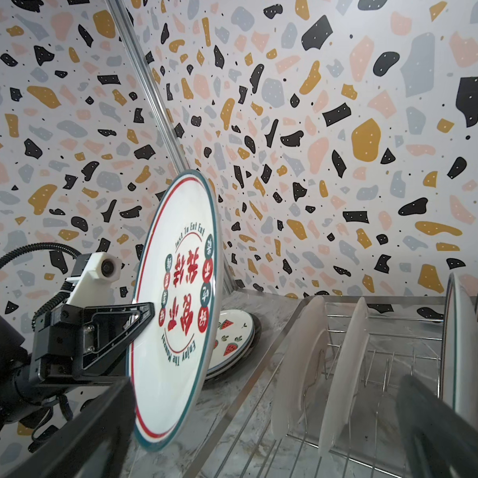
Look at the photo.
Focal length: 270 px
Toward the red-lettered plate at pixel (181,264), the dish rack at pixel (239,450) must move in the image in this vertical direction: up.
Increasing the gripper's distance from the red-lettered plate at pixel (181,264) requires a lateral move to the right.
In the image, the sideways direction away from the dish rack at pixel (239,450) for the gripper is right.
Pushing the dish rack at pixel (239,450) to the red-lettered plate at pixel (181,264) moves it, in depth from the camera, closer
